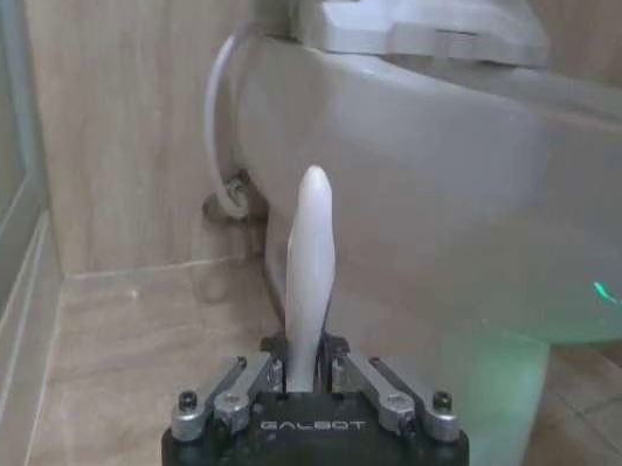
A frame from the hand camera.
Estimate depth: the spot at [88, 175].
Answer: about 0.770 m
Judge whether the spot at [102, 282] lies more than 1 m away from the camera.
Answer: no
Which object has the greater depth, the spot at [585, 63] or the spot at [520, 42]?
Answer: the spot at [585, 63]
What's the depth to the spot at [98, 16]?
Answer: about 0.688 m
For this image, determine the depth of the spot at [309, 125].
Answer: about 0.497 m
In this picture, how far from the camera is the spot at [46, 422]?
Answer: about 0.588 m
